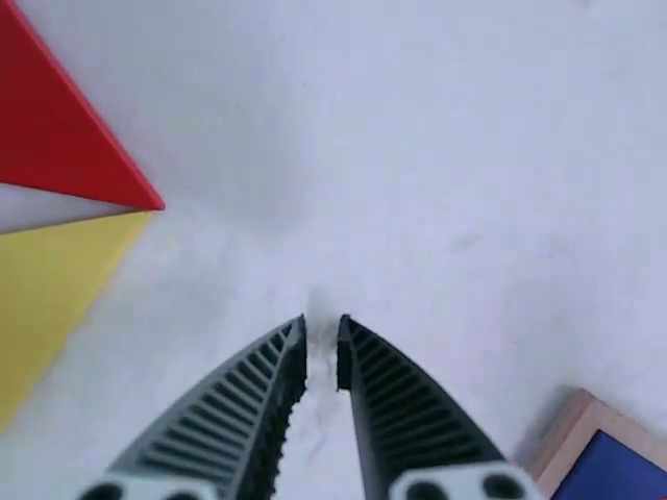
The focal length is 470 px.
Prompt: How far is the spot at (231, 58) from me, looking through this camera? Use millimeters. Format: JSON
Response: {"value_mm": 146}

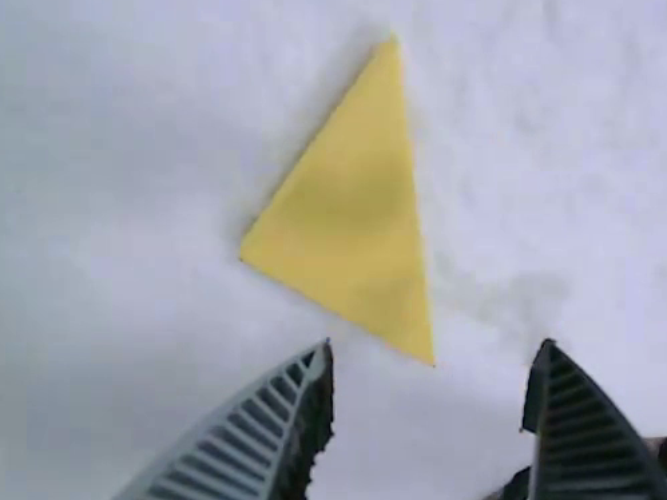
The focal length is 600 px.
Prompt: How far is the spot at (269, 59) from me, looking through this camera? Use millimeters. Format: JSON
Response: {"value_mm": 140}

